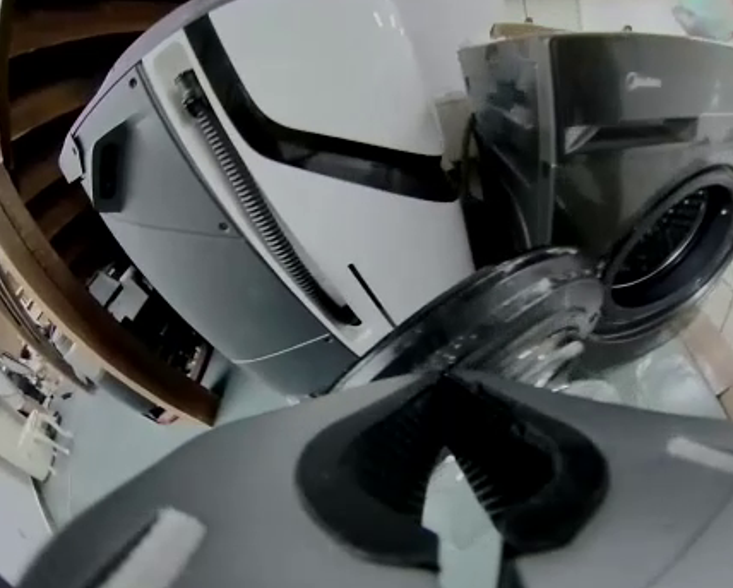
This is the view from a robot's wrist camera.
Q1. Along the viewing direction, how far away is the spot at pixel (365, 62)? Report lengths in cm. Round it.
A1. I'd estimate 27 centimetres.

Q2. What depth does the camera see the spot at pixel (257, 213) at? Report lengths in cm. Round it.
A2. The depth is 38 centimetres.

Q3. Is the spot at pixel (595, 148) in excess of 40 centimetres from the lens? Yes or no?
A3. No

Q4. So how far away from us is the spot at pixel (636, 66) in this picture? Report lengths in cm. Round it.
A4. Around 9 centimetres.

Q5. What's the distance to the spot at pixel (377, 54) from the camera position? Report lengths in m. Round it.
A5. Approximately 0.27 metres.

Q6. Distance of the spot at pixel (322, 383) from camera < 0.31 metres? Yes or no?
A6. No

